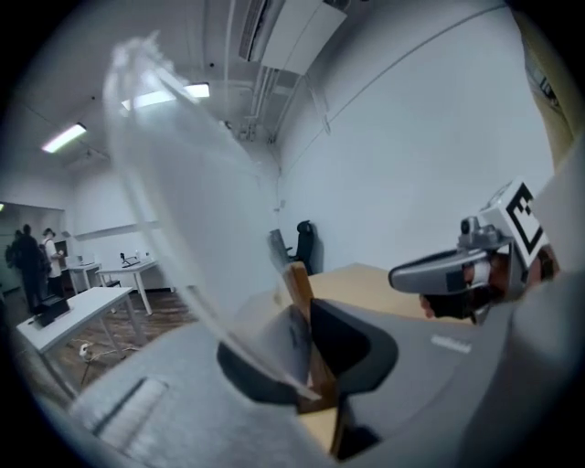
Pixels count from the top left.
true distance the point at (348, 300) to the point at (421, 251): 19 in
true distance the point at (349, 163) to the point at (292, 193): 50 in
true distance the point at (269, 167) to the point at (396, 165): 96 in
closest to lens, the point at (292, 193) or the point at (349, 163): the point at (349, 163)
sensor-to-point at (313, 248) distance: 71 in
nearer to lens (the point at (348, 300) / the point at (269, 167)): the point at (348, 300)
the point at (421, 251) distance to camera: 24 in
